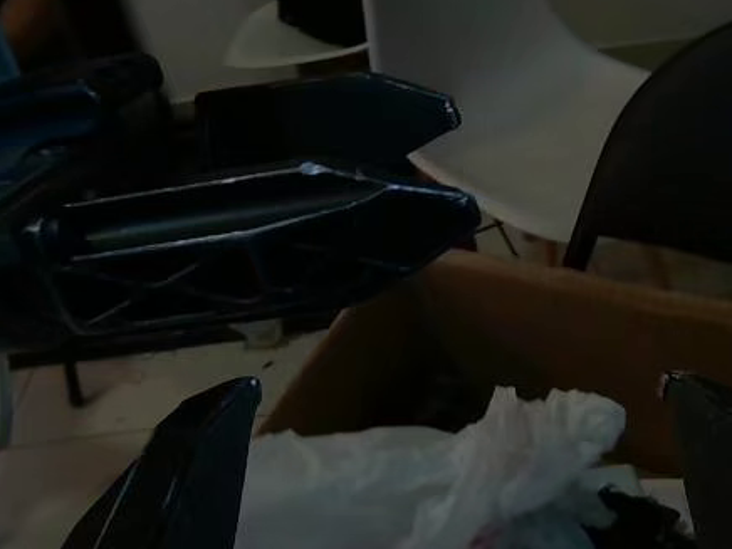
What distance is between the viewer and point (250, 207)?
0.384ft

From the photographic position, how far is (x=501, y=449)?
1.077 ft

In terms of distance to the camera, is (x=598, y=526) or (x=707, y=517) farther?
(x=598, y=526)

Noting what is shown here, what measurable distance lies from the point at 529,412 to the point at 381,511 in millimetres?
90

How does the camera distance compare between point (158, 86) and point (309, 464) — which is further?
point (309, 464)

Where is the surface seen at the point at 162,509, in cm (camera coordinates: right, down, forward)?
(-2.2, 2.6, 7.5)

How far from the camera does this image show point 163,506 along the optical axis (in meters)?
0.075

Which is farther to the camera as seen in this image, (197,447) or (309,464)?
(309,464)

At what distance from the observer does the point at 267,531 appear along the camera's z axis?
0.331 m

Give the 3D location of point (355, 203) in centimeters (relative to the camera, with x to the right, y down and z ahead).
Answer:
(-0.2, -1.2, 11.8)

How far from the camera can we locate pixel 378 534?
0.327 meters

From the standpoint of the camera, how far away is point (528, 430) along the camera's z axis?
33.3 centimetres

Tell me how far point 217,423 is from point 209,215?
0.040 m

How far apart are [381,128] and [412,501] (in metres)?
0.219

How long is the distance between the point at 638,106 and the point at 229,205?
0.522 meters

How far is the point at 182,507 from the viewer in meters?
0.077

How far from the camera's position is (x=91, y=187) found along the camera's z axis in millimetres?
128
